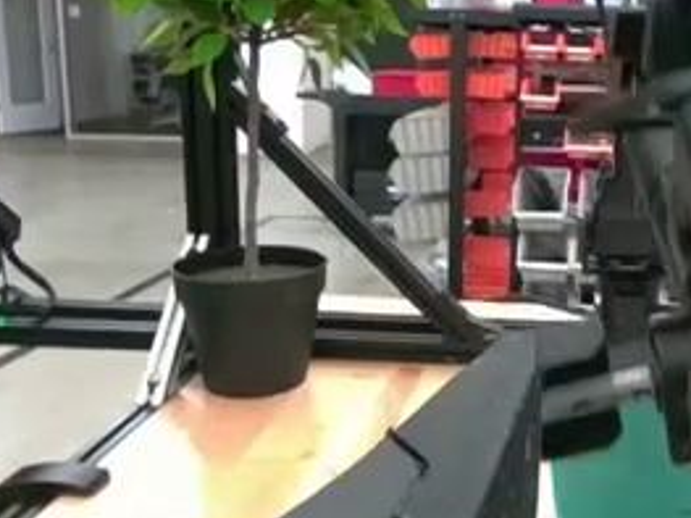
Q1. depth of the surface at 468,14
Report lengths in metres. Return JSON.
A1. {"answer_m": 2.61}

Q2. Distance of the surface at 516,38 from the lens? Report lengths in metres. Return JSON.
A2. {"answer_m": 2.44}

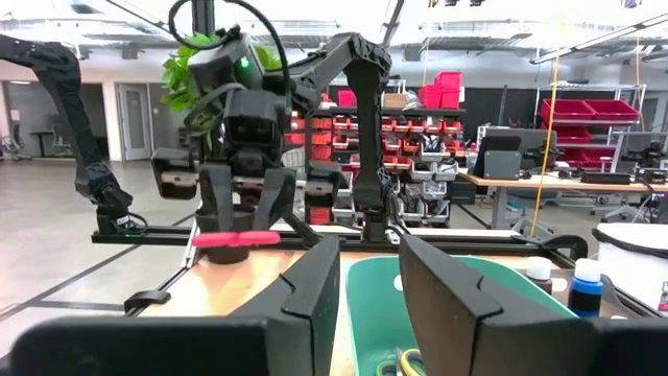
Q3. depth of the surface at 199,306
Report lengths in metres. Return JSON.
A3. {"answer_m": 0.51}

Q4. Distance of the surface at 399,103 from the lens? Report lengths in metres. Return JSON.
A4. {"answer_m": 2.31}

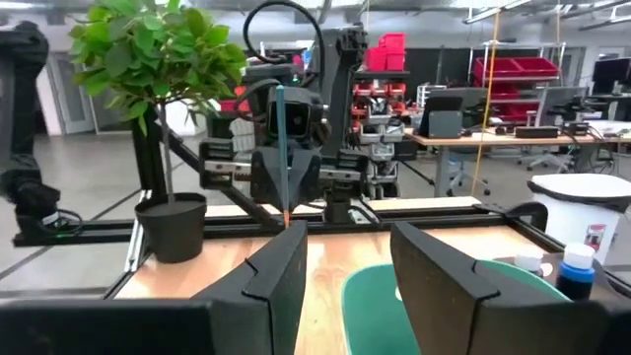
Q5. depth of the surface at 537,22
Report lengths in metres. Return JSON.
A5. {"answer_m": 4.79}

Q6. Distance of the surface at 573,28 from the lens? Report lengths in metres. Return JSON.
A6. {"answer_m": 4.62}

